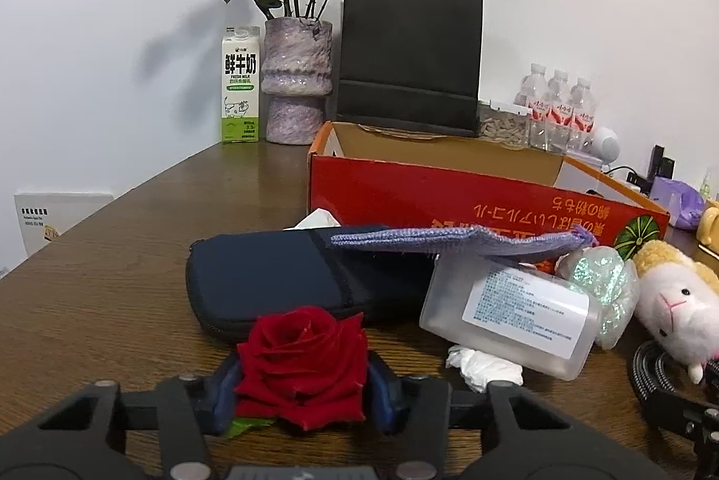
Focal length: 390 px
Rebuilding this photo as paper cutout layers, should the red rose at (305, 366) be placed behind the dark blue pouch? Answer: no
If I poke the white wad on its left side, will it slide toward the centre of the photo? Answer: no
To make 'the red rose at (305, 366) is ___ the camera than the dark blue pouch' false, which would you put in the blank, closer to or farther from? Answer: farther from
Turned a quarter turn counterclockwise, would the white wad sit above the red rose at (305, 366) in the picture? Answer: yes
